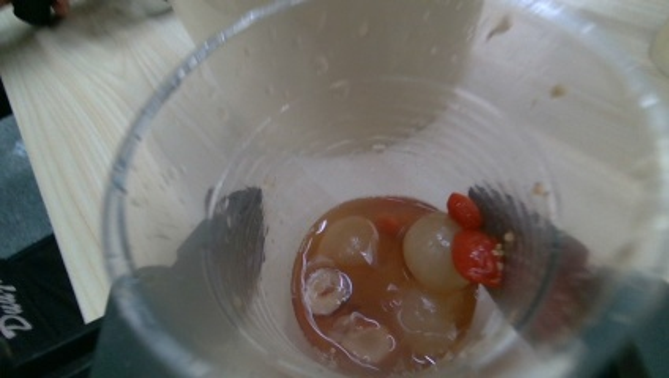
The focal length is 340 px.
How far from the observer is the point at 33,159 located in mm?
199

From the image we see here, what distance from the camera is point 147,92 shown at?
0.721ft

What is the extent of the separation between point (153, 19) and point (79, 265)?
208mm

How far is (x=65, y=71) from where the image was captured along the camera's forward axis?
25.0cm

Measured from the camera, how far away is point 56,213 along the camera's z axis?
172mm

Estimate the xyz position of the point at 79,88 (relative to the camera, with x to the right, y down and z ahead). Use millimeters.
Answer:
(-174, -69, 233)

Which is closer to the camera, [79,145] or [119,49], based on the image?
[79,145]

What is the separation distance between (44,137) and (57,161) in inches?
1.13

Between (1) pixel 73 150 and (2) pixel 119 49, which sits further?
(2) pixel 119 49

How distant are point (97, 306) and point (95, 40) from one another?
0.229 m

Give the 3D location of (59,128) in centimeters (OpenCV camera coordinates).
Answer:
(-17.1, -3.8, 21.2)

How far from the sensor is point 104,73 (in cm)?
24.0

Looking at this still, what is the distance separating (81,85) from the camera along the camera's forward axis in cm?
23.6

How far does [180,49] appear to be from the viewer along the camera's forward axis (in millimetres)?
240

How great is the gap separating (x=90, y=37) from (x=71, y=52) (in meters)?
0.020

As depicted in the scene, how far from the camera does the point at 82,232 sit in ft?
0.537
